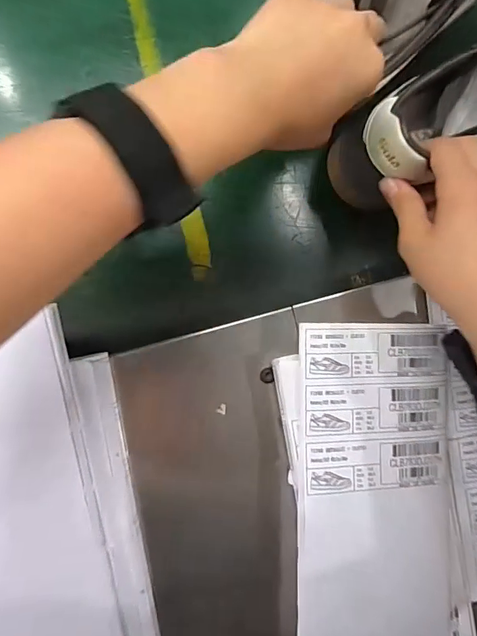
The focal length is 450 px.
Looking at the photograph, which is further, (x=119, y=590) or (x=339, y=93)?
(x=119, y=590)

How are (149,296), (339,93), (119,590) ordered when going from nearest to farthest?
(339,93) → (119,590) → (149,296)

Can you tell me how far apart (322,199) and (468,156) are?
0.124 meters

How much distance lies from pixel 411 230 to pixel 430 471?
0.595 feet

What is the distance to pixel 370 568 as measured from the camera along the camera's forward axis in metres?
0.331

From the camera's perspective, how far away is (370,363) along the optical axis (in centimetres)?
32.9

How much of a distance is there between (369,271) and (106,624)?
0.319 meters

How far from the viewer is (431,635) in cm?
34.8

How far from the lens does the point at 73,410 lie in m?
0.289

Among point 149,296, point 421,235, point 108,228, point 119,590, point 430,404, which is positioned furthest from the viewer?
point 149,296

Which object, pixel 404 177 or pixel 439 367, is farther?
pixel 439 367

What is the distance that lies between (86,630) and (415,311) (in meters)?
0.323

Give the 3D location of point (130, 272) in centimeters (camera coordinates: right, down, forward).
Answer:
(-9.1, -4.1, 37.2)

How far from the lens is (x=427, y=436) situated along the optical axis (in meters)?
0.338

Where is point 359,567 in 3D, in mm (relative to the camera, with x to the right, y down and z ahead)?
(86, 175, 330)

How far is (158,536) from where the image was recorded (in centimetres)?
37.1

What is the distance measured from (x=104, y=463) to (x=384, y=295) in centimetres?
23.9

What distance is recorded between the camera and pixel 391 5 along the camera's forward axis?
0.292 metres

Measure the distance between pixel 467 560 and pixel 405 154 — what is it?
0.311m

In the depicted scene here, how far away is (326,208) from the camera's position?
37.5 centimetres

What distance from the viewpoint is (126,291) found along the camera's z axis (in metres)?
0.375

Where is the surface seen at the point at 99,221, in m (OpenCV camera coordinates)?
(-0.054, -0.039, 0.172)

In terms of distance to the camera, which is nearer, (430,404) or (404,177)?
(404,177)
